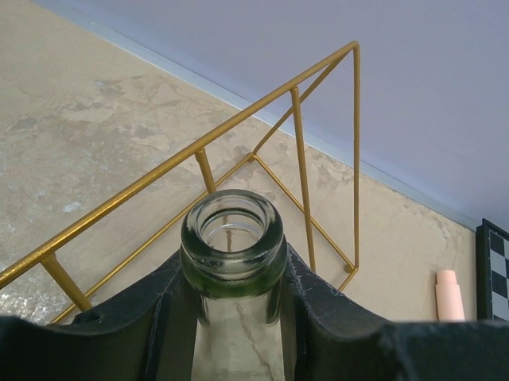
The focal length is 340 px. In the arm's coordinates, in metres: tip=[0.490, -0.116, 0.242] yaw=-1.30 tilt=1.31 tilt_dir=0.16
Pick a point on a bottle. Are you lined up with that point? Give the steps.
Bottle: at (243, 294)
Spot straight below the gripper: (239, 249)
Offset right in the image ≈ -0.013 m
Offset up in the image ≈ -0.024 m
Image right, in the arm's axes = (cos(yaw), sin(yaw)) = (cos(-1.30), sin(-1.30)) = (0.267, -0.964)
Image up, in the arm's axes = (-sin(yaw), cos(yaw)) = (0.964, 0.267)
Move = offset right × image right + offset up × image up = -0.013 × (0.267, -0.964) + (-0.024) × (0.964, 0.267) = (-0.027, 0.006) m
New position = tip + move = (0.490, -0.116) + (-0.027, 0.006) = (0.463, -0.110) m
Length of the move = √((-0.027)² + 0.006²) = 0.028 m
Lined up (within 0.02 m)? 0.028 ≥ 0.02, so no
